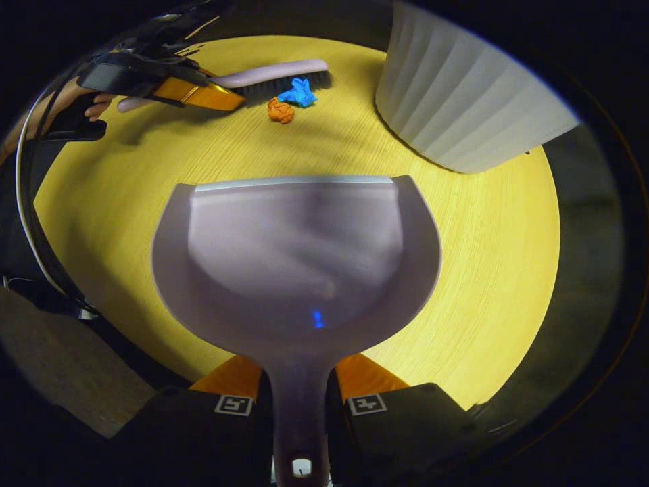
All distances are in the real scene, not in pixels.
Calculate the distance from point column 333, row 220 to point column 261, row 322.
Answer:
0.108 m
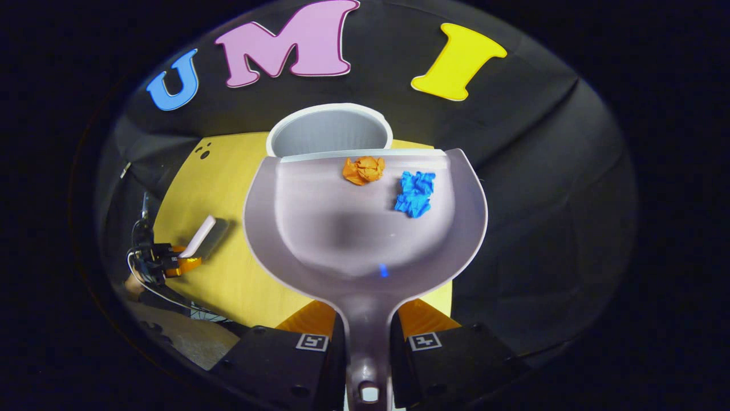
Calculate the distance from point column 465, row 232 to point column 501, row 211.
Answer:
0.614 m
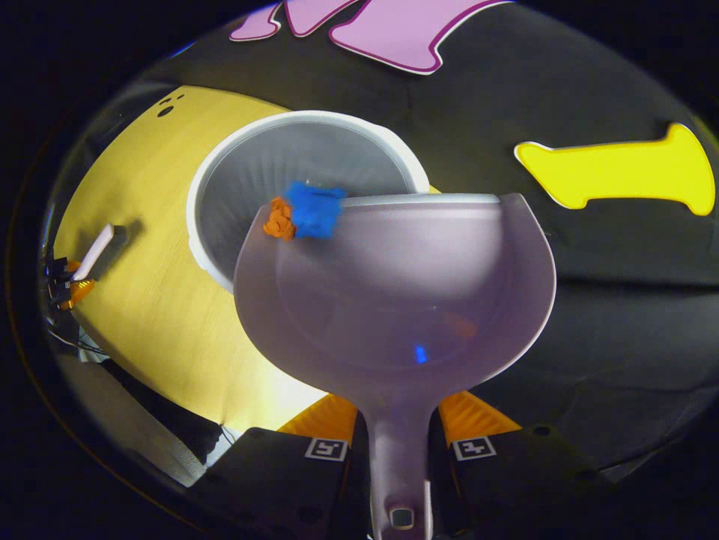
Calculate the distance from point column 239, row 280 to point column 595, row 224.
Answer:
0.500 m
